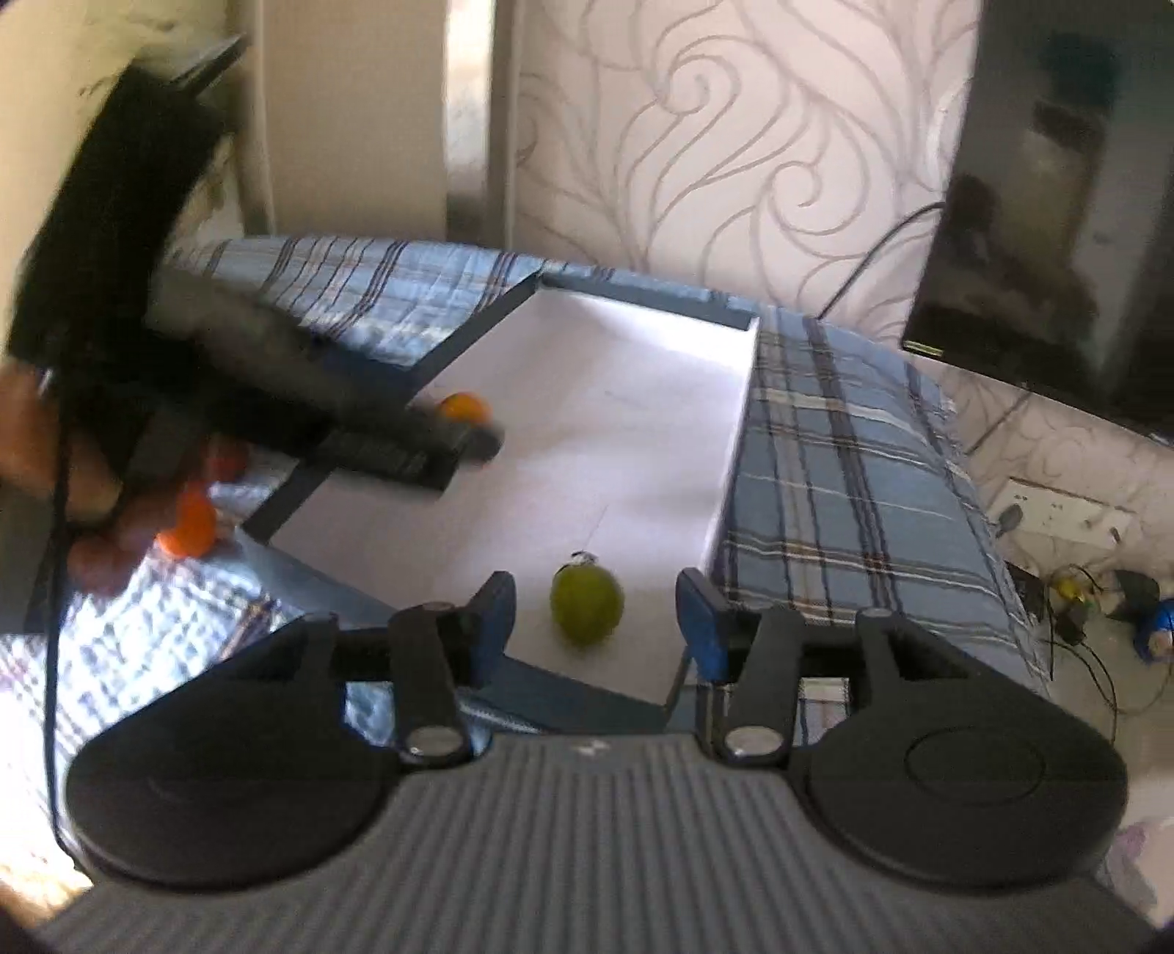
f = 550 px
Query: How far would I have to move to get from the dark wall-mounted television at 1045,289 to the blue plaid cloth at 853,501 in a straight line, in millimeters? Roughly is fine. Just the number.
Result: 390
Query: What's the distance to the green fruit at 585,594 from the camera position, in millimeters? Roughly is fine. Just the number.
Result: 190
Query: Verify: width of the green fruit at 585,594 > 10 mm? True or false?
Result: True.
Query: Range to the white tray at 617,405, in millimeters? Roughly is fine. Just the number.
Result: 329
